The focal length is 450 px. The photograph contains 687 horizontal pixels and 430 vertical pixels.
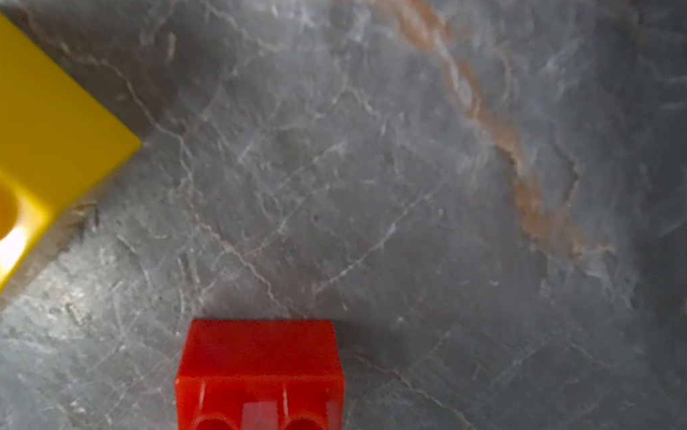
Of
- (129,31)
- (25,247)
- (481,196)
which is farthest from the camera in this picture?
(481,196)

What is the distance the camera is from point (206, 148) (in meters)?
0.084

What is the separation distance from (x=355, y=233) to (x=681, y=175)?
0.214ft

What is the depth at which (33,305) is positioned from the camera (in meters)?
0.088

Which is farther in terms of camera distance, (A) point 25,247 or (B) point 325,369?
(B) point 325,369

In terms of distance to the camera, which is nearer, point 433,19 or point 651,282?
point 433,19

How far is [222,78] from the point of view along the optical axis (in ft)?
0.266

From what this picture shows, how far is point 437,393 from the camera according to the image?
0.365ft

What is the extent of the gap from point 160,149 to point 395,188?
0.152 feet

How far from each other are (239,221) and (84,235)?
3.2 cm

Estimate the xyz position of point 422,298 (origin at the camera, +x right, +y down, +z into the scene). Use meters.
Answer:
(0.016, 0.017, 0.102)

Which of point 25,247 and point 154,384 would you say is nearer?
point 25,247

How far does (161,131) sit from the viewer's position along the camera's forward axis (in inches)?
3.23

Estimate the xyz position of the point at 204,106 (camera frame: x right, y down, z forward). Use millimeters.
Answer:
(-26, -18, 82)

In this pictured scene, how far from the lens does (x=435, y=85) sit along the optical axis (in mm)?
88

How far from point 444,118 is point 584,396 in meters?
0.076

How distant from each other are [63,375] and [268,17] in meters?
0.085

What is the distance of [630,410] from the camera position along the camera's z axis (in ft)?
0.398

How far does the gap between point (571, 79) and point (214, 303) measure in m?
0.080

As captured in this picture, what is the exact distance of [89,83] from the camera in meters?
0.077

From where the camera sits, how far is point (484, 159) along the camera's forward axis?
94 millimetres

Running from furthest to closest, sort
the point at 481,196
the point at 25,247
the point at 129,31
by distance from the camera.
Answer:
the point at 481,196
the point at 129,31
the point at 25,247

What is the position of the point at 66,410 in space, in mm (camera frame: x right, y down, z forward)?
(-67, 44, 97)
